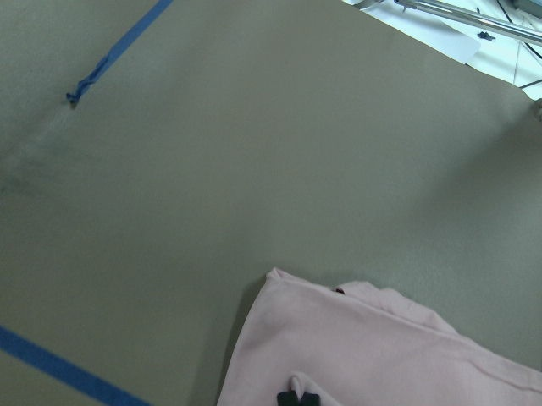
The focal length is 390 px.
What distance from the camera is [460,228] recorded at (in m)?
0.321

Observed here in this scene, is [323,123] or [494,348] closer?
[494,348]

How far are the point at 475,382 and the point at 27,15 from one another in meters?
0.433

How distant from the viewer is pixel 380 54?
389mm

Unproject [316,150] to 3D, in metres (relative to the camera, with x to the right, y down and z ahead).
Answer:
(0.037, -0.044, 0.321)

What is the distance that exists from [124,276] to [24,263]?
0.058m

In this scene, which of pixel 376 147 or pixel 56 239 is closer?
pixel 56 239

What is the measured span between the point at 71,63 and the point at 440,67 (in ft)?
1.126

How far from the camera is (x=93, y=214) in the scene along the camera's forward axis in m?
0.257

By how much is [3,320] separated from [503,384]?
0.321 m

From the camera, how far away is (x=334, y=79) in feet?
1.183

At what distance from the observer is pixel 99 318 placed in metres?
0.232

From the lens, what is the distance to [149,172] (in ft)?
0.916

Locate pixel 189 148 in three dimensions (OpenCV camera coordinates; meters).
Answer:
(-0.061, -0.043, 0.295)

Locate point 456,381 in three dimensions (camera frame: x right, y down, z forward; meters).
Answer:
(0.124, 0.119, 0.264)

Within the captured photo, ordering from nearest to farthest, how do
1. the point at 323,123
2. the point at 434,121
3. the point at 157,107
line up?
the point at 157,107 < the point at 323,123 < the point at 434,121

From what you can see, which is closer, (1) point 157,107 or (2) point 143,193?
(2) point 143,193

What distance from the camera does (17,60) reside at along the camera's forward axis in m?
0.292

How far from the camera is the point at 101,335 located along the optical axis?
0.748 ft

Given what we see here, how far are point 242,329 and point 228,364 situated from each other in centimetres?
2.2

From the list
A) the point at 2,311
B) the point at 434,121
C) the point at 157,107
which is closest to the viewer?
the point at 2,311

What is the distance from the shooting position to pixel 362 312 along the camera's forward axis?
0.870 feet

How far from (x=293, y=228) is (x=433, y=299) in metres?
0.114
